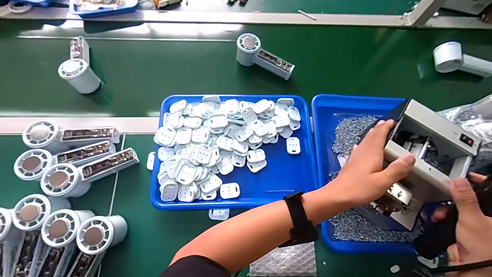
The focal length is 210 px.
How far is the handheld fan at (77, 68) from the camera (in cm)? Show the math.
Edges: (71, 39), (90, 93)
True size ≈ 13.8 cm
Apparent size = √((90 − 71)² + (93 − 39)²) = 57 px
Distance = focal length × true size / apparent size = 210 × 13.8 / 57 = 50.8 cm
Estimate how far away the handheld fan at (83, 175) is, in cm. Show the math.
Edges: (40, 184), (139, 162)
True size ≈ 20.3 cm
Apparent size = √((139 − 40)² + (184 − 162)²) = 101 px
Distance = focal length × true size / apparent size = 210 × 20.3 / 101 = 42.2 cm
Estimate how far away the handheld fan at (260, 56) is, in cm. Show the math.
Edges: (236, 46), (294, 65)
True size ≈ 15.4 cm
Apparent size = √((294 − 236)² + (65 − 46)²) = 61 px
Distance = focal length × true size / apparent size = 210 × 15.4 / 61 = 53.0 cm
